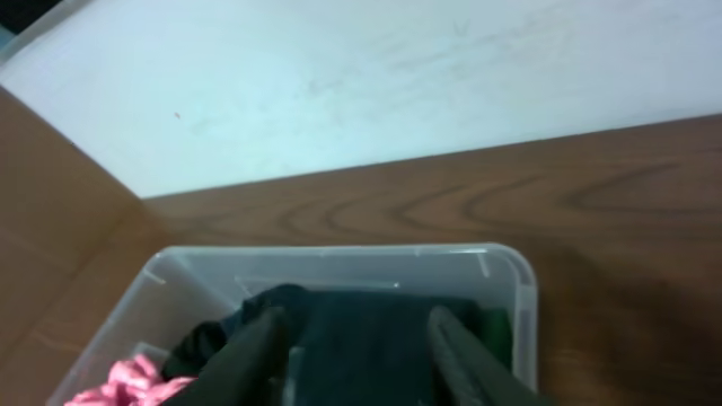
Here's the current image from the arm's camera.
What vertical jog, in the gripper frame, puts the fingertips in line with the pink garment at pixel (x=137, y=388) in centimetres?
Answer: down 18.9cm
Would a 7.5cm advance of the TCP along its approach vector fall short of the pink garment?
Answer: yep
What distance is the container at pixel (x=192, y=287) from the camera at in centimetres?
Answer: 41.3cm
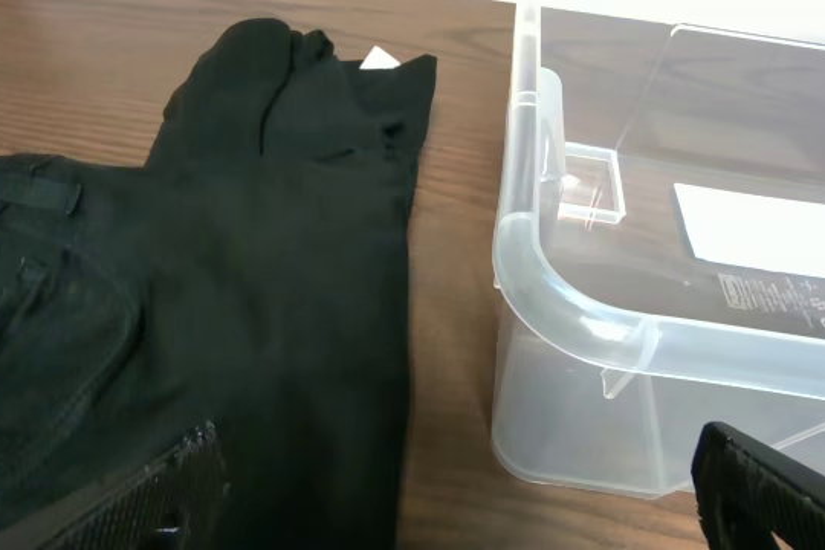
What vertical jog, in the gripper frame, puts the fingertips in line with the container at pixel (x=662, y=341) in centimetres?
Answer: up 0.8cm
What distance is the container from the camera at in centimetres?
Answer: 11.5cm
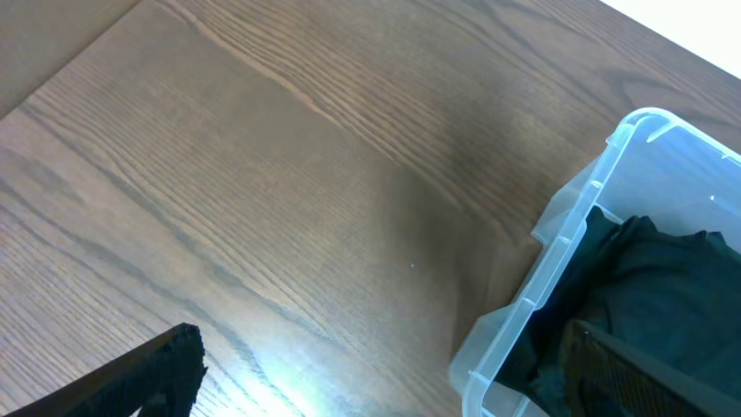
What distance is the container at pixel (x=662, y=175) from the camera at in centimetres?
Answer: 31.8cm
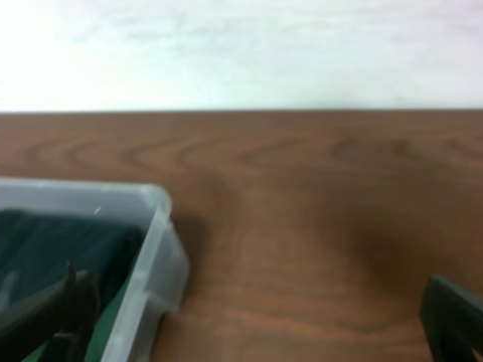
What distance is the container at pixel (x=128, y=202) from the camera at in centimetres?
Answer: 34.1cm
